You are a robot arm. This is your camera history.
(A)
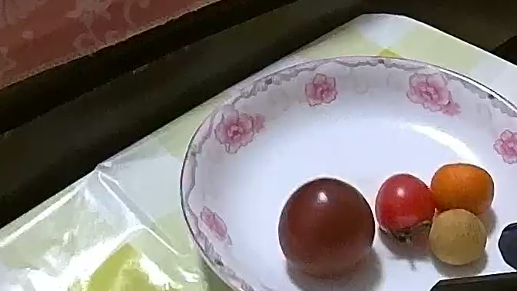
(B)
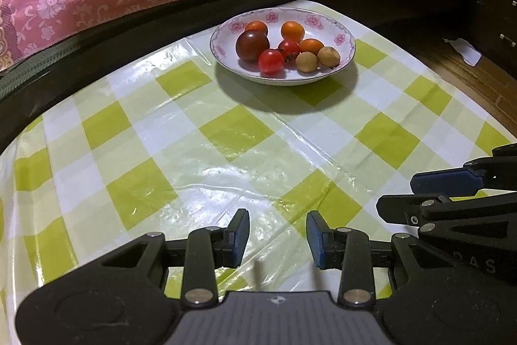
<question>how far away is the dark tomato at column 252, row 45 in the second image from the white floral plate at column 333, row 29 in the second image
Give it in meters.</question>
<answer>Around 0.125m, point to point.</answer>
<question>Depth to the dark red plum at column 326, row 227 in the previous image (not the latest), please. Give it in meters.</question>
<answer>I'd say 0.233m.</answer>
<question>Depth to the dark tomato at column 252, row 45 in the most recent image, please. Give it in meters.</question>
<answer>0.302m, roughly.</answer>
